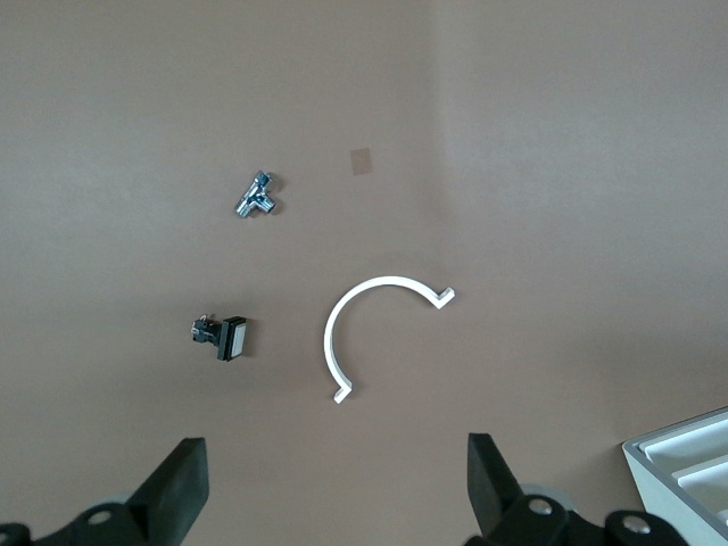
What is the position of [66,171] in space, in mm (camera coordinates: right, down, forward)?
(-377, -134, 546)

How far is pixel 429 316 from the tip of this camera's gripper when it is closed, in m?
0.396

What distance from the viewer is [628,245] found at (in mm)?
532

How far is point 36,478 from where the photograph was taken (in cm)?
59.1

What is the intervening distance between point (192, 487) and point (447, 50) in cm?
52.5

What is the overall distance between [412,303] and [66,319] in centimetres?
44.7

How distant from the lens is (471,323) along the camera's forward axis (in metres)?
0.549

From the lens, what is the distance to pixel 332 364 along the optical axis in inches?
21.18

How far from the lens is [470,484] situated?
146mm

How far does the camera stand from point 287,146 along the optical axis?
1.750 ft

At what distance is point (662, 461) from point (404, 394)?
320mm

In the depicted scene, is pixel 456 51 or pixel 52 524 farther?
pixel 52 524

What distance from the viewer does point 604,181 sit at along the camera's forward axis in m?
0.525

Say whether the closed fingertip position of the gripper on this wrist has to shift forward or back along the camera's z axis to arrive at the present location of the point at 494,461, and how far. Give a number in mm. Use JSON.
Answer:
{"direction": "back", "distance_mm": 37}

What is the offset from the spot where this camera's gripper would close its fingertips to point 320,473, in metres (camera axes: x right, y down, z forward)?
(-0.052, 0.195, 0.413)

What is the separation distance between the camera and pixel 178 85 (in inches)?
20.87

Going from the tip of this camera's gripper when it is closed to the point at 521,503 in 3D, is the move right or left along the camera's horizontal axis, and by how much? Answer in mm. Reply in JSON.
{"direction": "right", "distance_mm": 48}

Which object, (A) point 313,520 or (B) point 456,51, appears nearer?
(B) point 456,51

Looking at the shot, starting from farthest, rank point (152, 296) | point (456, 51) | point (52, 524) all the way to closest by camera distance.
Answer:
point (52, 524), point (152, 296), point (456, 51)

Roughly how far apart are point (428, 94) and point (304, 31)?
16.5cm

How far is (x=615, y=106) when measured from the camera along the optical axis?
0.515 m

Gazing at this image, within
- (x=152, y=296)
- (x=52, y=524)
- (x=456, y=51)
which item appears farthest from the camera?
(x=52, y=524)

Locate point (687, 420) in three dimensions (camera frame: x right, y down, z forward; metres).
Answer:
(0.404, 0.180, 0.551)

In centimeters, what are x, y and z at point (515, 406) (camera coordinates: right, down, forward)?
(18.8, 16.4, 55.9)

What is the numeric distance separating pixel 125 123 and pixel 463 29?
423mm

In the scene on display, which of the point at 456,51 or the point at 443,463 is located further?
the point at 443,463

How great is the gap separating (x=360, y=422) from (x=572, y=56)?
0.514m
